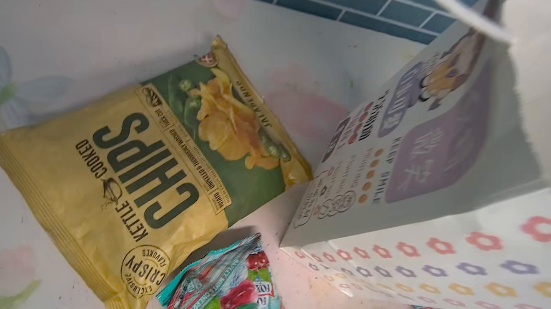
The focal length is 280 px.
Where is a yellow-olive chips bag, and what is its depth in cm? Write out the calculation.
Pixel: (137, 175)
Endpoints: (51, 236), (258, 94)
Apparent size = √((258 - 51)² + (236 - 94)²) = 251 px
Real size ≈ 26.3 cm
Distance = focal length · real size / apparent size = 280 · 26.3 / 251 = 29.3 cm
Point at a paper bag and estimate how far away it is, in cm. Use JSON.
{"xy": [482, 199], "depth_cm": 12.4}
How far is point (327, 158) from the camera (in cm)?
36.6
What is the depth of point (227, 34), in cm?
43.4
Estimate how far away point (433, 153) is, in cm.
17.3
